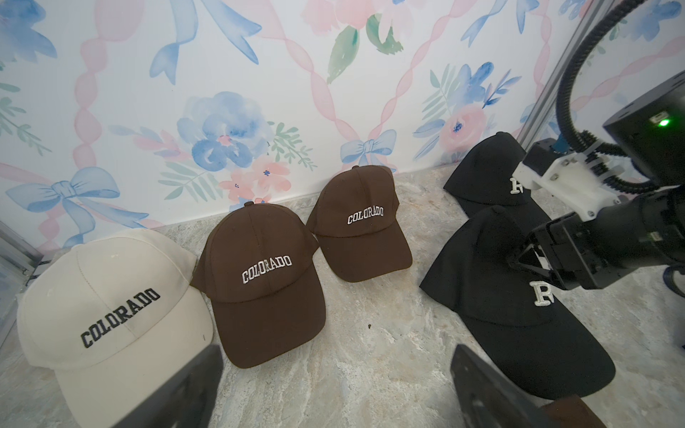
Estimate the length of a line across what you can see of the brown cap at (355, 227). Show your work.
True span ≈ 19.1 cm
Endpoints: (342, 172), (368, 278)
Span in pixels = √((368 − 342)² + (278 − 172)²) = 109 px
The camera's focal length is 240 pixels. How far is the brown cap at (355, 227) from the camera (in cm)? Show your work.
Depth = focal length × true span / span in pixels = 240 × 19.1 / 109 = 42.1 cm
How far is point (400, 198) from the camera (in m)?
0.552
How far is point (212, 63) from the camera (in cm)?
37.1
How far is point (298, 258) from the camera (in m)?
0.383
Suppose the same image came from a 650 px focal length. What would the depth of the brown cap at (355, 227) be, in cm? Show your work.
Depth = focal length × true span / span in pixels = 650 × 19.1 / 109 = 113.9 cm
